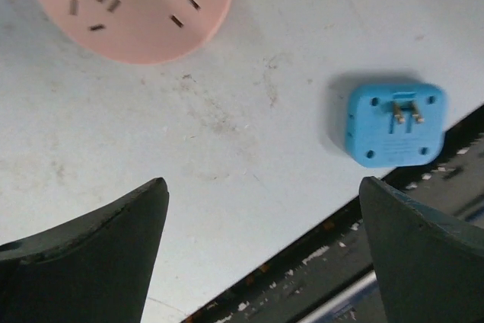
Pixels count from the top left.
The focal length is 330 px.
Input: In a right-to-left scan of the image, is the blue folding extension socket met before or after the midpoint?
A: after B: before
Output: B
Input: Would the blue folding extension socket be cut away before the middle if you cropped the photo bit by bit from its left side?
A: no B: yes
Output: A
